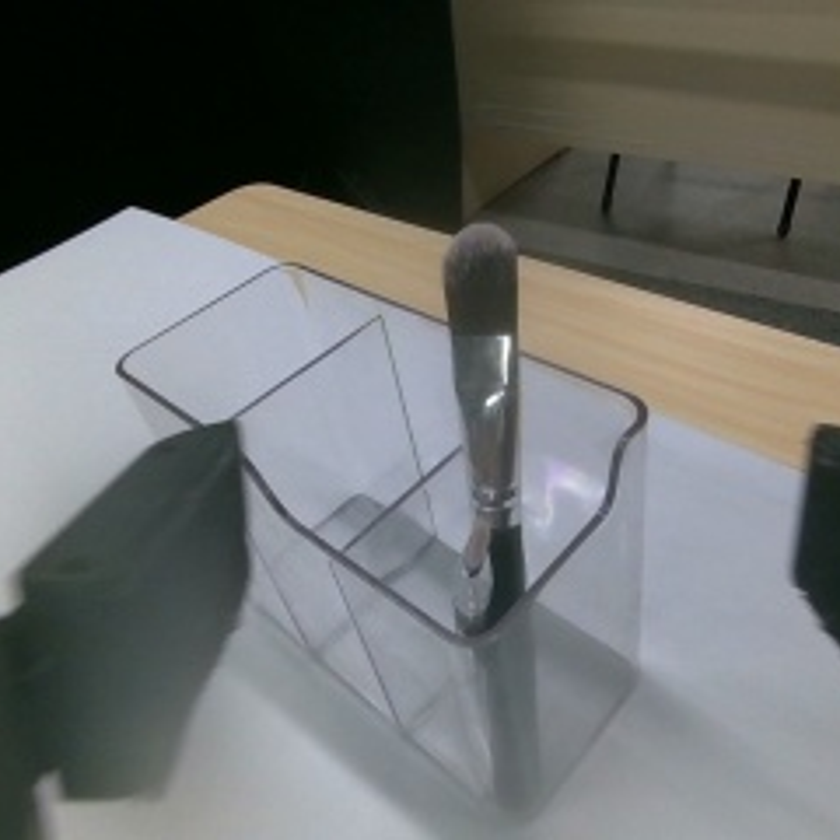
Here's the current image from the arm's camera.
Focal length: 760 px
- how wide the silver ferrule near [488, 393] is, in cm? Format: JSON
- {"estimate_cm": 1.3}
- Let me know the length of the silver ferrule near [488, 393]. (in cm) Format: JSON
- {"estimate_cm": 4.4}
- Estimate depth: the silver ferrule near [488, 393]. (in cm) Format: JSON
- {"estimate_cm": 17.5}
